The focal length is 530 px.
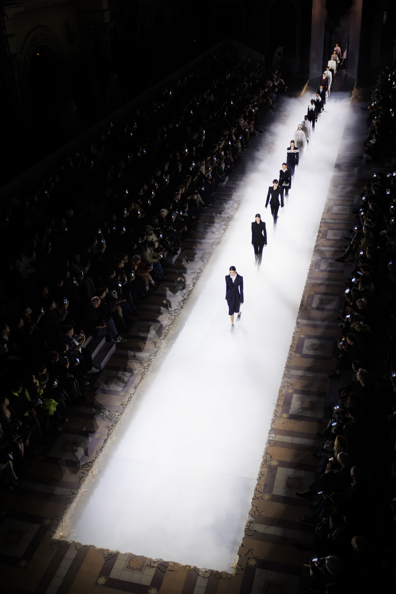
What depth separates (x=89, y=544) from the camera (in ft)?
23.1

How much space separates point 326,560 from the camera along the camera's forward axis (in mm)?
5562

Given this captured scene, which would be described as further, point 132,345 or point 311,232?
point 311,232

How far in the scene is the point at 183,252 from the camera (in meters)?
13.6

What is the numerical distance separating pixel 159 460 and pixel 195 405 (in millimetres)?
1237

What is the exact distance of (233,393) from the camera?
30.0 feet

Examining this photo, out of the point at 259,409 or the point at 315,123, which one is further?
the point at 315,123

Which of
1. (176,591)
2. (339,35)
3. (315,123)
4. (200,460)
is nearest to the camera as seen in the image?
(176,591)

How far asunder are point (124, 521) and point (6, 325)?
3511mm

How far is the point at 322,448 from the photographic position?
7609 millimetres

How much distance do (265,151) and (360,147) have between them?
11.4ft

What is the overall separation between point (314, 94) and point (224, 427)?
23561 millimetres

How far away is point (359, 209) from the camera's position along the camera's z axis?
47.0ft

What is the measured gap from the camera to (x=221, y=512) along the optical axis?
23.9ft

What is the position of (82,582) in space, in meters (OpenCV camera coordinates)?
(-1.43, 3.53, 6.62)

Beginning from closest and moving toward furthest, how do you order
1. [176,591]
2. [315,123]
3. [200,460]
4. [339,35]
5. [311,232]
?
[176,591], [200,460], [311,232], [315,123], [339,35]

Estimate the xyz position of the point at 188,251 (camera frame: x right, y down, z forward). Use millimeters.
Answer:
(-236, -1149, 13641)

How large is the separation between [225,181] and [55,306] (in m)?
9.95

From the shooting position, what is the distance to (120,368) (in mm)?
9883

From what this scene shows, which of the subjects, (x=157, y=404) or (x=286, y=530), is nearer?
(x=286, y=530)

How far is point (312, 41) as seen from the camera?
98.1ft

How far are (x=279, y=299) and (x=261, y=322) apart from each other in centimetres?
97

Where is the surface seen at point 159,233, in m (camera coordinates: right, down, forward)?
(-0.89, -1.48, 12.41)
